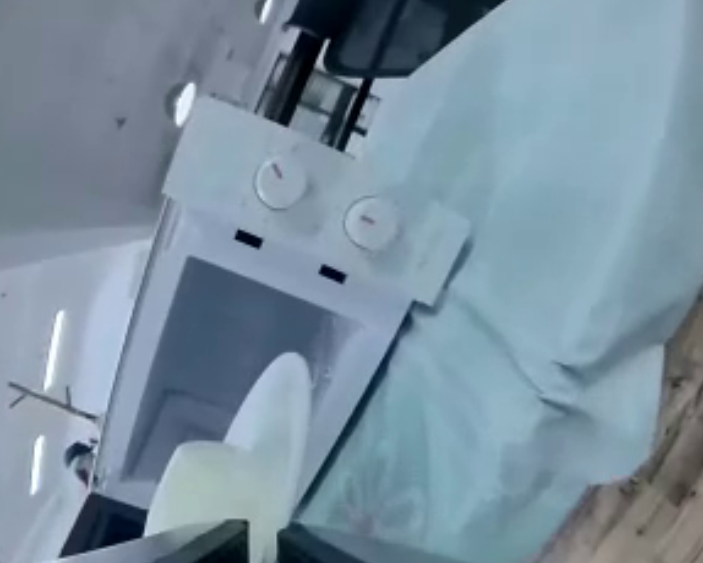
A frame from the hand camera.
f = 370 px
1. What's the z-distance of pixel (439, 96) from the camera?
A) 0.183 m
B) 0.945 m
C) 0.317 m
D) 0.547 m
D)
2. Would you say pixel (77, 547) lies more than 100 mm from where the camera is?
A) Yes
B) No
A)
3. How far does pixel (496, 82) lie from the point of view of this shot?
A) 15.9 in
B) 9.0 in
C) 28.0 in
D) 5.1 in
A)
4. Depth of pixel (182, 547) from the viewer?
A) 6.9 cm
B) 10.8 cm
A)
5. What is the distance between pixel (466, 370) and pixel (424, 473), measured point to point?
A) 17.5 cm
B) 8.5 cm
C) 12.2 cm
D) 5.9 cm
B)
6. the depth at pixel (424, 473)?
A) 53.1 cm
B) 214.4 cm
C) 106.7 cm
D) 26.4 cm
D)
